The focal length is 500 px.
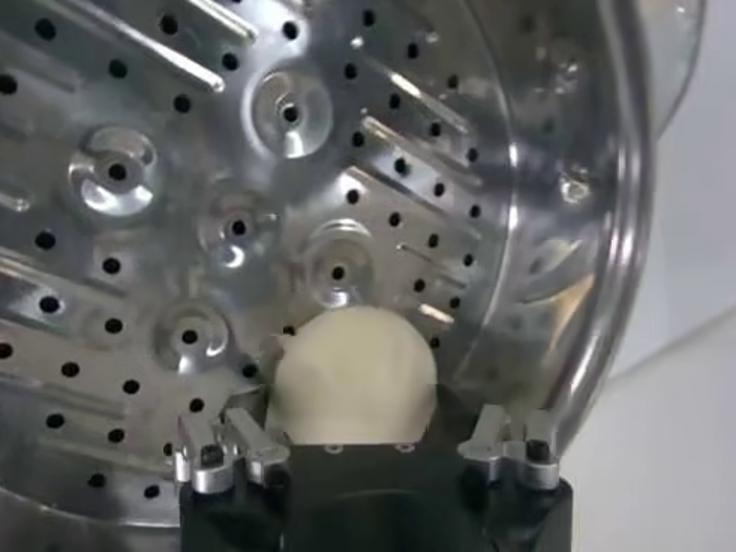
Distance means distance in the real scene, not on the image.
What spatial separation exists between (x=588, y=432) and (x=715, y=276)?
0.252 m

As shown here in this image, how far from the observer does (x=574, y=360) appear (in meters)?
0.216

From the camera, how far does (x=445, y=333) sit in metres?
0.263

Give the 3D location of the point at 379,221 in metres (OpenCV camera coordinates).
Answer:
(0.005, -0.026, 0.234)

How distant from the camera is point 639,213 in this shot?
0.201m

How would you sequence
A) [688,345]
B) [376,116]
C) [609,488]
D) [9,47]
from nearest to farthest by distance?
[9,47] < [376,116] < [609,488] < [688,345]

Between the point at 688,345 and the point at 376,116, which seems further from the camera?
the point at 688,345

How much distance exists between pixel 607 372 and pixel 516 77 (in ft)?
0.448

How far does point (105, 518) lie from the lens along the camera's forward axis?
20.9 centimetres

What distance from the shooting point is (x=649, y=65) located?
18.5 centimetres

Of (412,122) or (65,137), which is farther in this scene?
(412,122)

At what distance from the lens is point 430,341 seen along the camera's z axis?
0.868 feet

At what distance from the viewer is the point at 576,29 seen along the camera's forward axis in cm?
19.0

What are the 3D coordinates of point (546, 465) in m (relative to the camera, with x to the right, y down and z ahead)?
(0.053, 0.057, 0.151)

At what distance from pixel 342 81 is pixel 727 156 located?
1.709 feet

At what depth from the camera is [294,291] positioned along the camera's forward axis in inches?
8.82

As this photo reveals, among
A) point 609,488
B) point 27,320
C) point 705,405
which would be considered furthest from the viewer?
point 705,405

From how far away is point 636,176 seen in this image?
197 mm

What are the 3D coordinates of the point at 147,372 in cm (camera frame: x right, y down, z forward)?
(-9.5, 4.2, 20.6)

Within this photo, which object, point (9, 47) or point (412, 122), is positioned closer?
point (9, 47)

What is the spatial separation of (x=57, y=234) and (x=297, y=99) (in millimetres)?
108

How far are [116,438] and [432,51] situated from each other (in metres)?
0.221

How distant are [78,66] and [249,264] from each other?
9.7 centimetres
